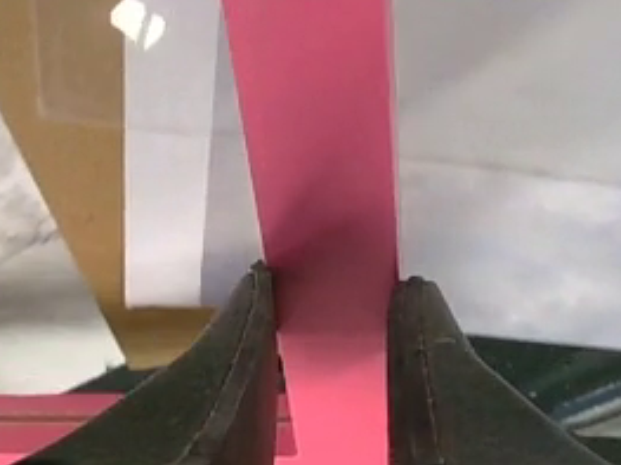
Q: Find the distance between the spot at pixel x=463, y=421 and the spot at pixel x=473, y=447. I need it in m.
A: 0.006 m
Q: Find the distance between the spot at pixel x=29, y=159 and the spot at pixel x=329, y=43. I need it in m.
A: 0.094 m
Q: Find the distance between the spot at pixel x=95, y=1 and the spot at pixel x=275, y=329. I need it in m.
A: 0.076 m
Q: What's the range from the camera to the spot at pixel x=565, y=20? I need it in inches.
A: 6.3 in
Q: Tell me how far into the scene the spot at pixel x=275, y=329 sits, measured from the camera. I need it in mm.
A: 117 mm
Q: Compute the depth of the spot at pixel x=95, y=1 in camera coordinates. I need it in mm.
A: 162 mm
